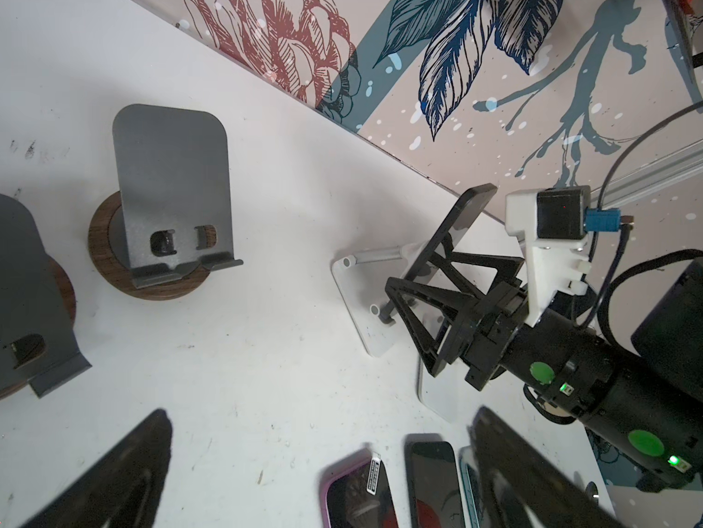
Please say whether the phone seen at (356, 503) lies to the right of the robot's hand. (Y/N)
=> Y
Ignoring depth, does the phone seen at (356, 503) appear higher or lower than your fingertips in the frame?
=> lower
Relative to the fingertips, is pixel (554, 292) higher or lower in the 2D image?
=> higher
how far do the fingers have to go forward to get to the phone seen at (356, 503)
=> around 0.078 m
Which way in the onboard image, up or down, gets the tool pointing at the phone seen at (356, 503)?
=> down
